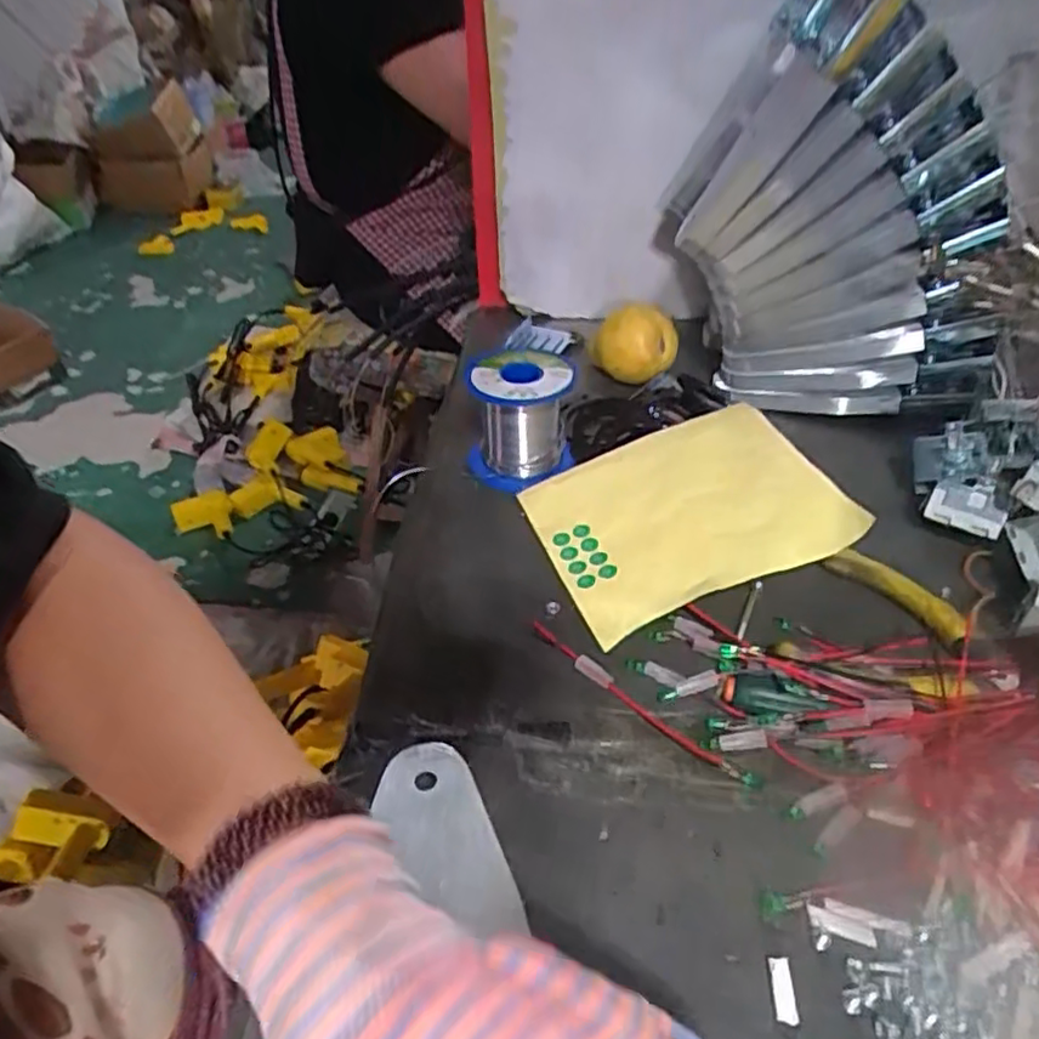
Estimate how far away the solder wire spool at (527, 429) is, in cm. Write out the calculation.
Endpoints: (516, 349), (516, 493)
Actual size ≈ 8.7 cm
Size in the image = 493 − 349 = 144 px
Focal length ≈ 750 px
Distance from the camera = focal length × actual size ÷ size in the image = 750 × 8.7 ÷ 144 = 45.3 cm
